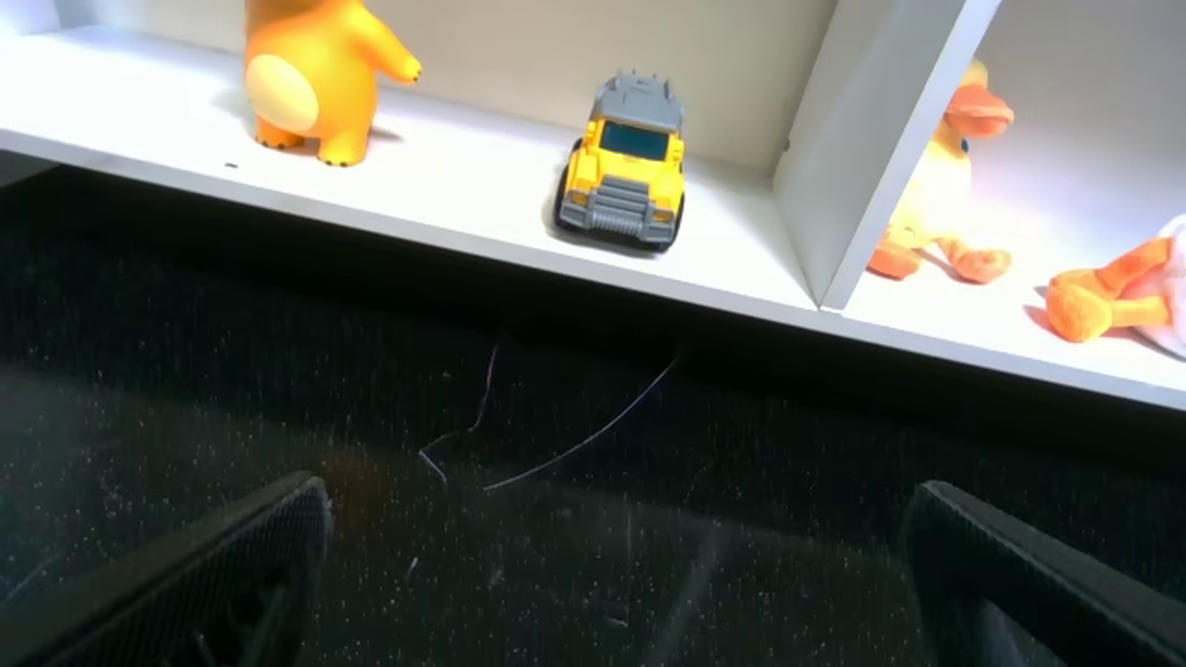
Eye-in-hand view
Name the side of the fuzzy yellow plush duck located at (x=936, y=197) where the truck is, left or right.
Left
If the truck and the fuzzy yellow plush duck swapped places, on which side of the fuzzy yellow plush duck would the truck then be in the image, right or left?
Right
